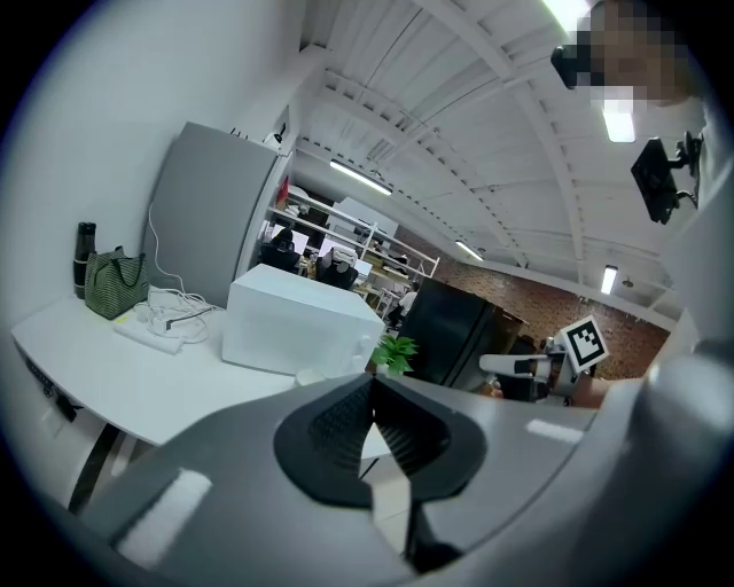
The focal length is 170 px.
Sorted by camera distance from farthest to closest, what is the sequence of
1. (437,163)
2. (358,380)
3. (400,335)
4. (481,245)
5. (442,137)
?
(481,245) > (437,163) > (442,137) > (400,335) > (358,380)

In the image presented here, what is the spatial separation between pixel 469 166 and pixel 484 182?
362mm

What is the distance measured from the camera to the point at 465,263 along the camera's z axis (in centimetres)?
510.8

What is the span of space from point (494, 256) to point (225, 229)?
17.937ft

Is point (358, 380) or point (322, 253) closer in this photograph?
point (358, 380)

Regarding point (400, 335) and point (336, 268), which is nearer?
point (400, 335)

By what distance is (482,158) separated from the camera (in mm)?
1570

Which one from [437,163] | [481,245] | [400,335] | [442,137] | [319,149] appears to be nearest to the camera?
[400,335]

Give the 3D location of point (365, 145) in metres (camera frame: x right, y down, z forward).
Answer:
(-0.071, -2.382, 2.300)

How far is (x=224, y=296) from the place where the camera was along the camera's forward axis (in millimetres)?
674

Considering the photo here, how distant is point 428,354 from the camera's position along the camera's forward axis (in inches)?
26.60

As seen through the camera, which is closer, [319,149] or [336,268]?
[336,268]

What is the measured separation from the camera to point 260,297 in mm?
388

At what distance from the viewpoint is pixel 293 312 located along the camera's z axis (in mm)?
429

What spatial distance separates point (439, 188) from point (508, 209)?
4.029 feet

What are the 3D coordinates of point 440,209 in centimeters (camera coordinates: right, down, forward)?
(156.8, -183.4, 344.7)

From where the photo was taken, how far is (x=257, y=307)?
39.1cm

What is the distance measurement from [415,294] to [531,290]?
123.24 inches

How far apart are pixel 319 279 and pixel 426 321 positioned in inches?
61.41

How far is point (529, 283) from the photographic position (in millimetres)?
3408

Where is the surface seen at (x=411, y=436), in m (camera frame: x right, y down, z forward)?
(0.021, 0.074, 0.072)

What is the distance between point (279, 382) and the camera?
0.439m

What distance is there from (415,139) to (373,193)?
89.60 inches
